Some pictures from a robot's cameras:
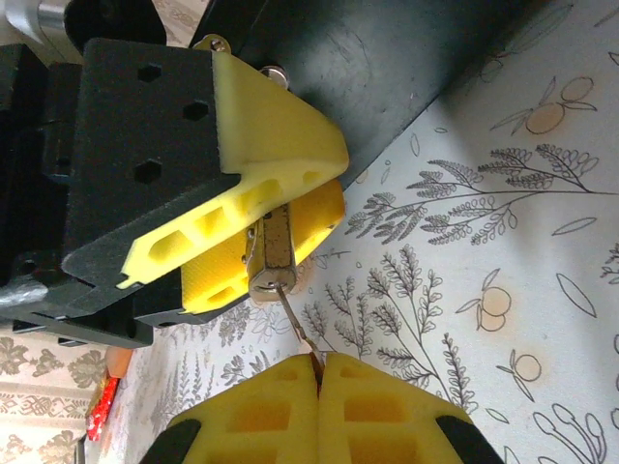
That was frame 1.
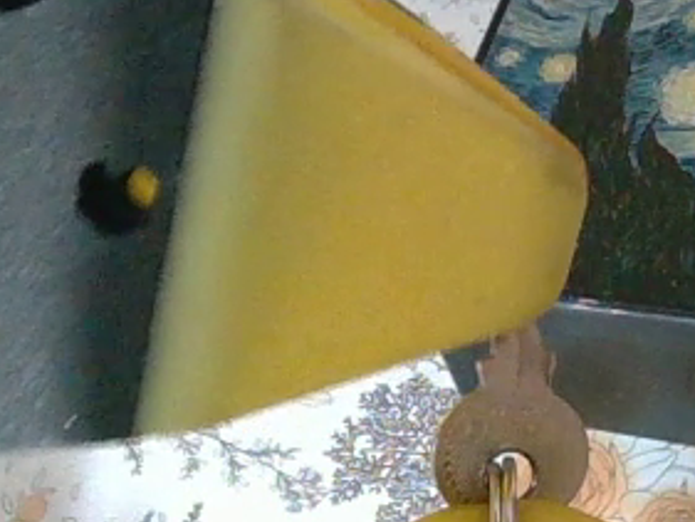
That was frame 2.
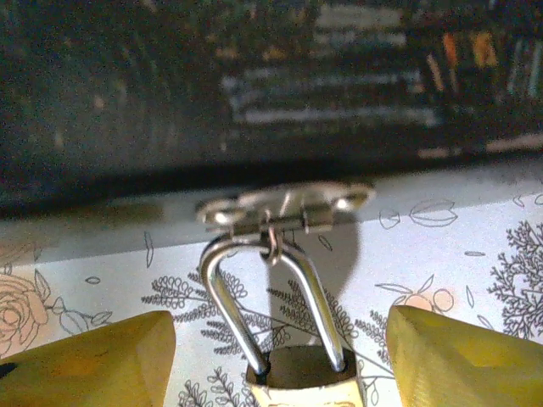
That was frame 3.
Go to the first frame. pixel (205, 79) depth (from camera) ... 8.7 centimeters
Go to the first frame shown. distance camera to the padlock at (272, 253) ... 9.6 centimeters
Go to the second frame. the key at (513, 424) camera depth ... 9.4 centimeters
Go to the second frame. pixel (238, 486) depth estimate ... 38.3 centimeters
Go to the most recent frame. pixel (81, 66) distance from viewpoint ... 3.6 centimeters
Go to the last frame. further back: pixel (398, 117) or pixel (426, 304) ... pixel (426, 304)
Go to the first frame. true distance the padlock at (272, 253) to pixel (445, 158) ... 9.0 centimeters
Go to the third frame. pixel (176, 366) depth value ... 10.6 centimeters
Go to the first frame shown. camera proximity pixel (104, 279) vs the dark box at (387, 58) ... pixel (104, 279)
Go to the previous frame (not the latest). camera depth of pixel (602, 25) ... 34.7 centimeters
